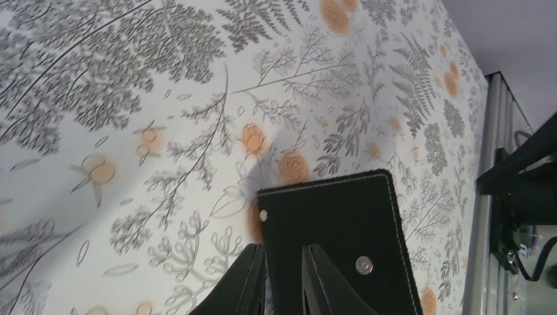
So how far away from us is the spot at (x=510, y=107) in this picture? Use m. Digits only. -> 0.581
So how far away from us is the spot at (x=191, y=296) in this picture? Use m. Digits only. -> 0.151
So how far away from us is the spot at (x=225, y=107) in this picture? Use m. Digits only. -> 0.188
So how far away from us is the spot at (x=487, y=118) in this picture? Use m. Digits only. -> 0.502
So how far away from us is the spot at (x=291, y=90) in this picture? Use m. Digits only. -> 0.227
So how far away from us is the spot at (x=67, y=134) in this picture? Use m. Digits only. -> 0.133
